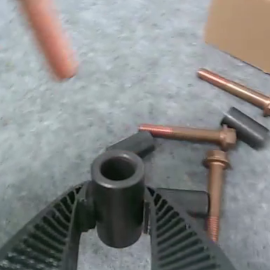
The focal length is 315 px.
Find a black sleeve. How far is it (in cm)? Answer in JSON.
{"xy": [116, 206], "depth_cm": 11.4}
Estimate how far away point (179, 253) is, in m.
0.091
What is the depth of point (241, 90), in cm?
26.7
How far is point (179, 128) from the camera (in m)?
0.248
